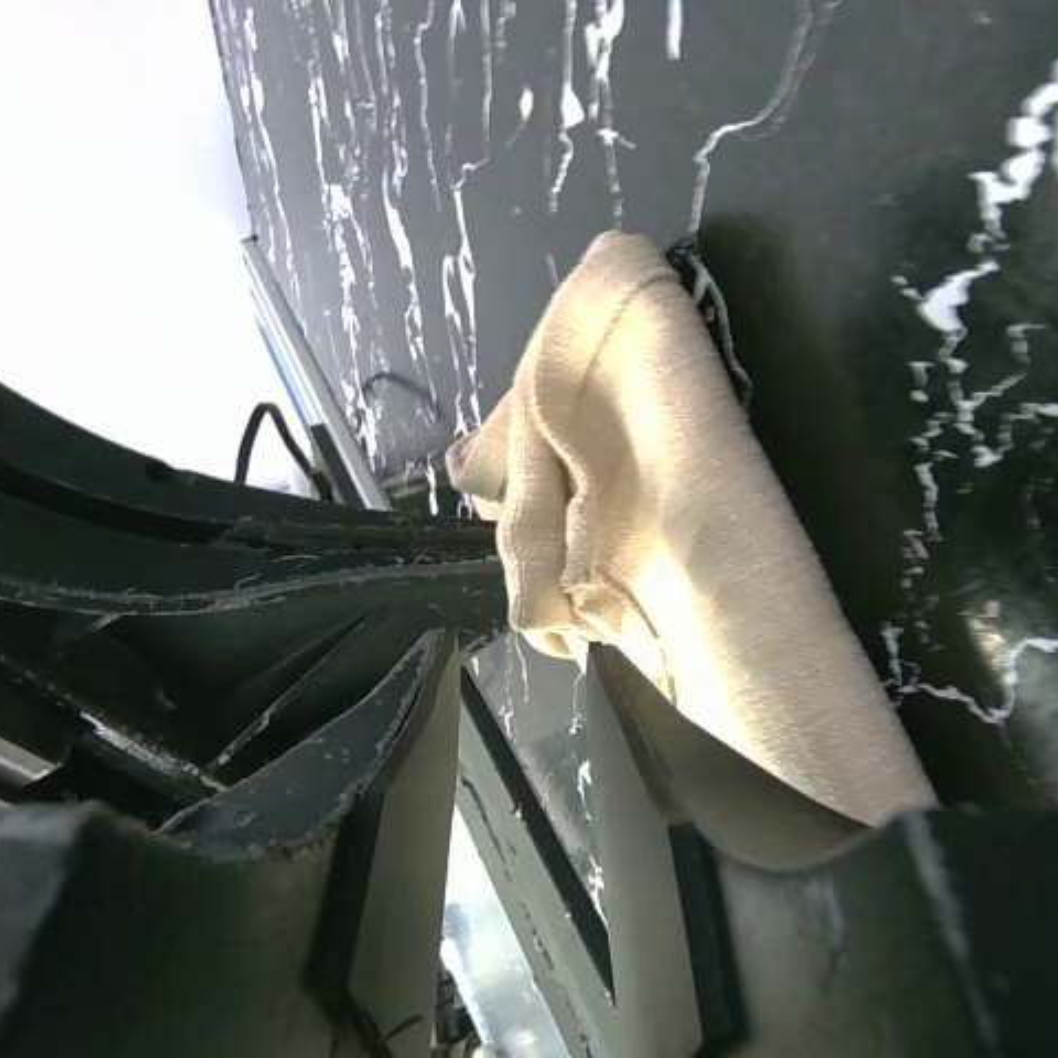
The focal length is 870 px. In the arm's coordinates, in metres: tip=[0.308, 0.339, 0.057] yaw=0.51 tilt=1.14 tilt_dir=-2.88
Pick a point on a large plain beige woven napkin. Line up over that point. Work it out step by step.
Large plain beige woven napkin: at (651, 538)
Spot straight below the gripper: (645, 606)
Error right in the picture ≈ -0.002 m
Error up in the picture ≈ 0.014 m
Picture right, in the arm's axes = (cos(yaw), sin(yaw)) = (cos(0.51), sin(0.51)) = (0.873, 0.488)
Picture up, in the arm's axes = (-sin(yaw), cos(yaw)) = (-0.488, 0.873)
Move = error right × picture right + error up × picture up = -0.002 × (0.873, 0.488) + 0.014 × (-0.488, 0.873) = (-0.009, 0.011) m
New position = tip + move = (0.308, 0.339) + (-0.009, 0.011) = (0.299, 0.350) m
Distance to move = √((-0.009)² + 0.011²) = 0.014 m
Lined up before the move (within 0.02 m)? 0.014 < 0.02, so yes
